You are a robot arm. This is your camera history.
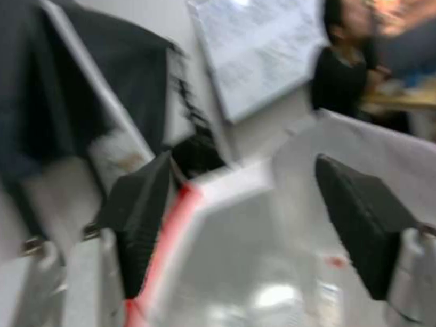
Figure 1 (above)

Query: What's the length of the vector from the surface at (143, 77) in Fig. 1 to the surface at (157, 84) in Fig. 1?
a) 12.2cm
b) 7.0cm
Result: b
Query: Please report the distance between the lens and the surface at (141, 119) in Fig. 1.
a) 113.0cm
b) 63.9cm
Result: a
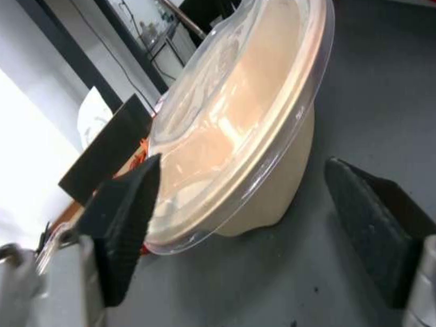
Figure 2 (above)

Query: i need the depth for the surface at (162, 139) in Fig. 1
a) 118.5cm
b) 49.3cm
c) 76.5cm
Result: a
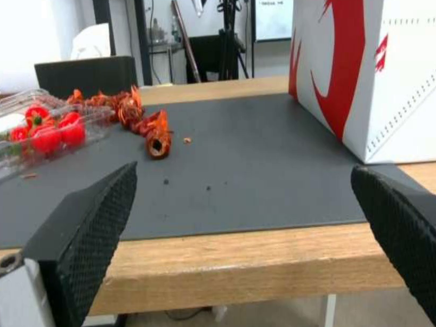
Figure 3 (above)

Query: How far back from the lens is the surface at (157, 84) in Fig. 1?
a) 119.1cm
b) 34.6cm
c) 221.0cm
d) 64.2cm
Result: a
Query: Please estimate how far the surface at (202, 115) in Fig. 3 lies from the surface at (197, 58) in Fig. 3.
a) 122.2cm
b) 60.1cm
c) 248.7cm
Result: c
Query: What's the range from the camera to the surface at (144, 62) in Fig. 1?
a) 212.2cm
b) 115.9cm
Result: b
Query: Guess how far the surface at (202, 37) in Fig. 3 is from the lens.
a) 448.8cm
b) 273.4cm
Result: b
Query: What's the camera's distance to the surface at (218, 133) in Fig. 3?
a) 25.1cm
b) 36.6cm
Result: b
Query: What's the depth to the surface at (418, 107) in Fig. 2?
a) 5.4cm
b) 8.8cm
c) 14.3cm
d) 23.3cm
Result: c
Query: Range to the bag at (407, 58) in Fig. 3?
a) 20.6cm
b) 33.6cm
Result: a
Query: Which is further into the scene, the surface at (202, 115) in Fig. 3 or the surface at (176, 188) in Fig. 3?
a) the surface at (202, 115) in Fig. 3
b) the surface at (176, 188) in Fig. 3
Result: a
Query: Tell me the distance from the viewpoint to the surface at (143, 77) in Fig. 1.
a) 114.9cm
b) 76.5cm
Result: a
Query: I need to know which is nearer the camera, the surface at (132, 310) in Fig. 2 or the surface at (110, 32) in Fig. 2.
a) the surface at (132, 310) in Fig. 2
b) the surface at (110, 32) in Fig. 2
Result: a
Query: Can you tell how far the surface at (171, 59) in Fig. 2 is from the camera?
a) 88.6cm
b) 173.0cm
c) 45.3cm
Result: b
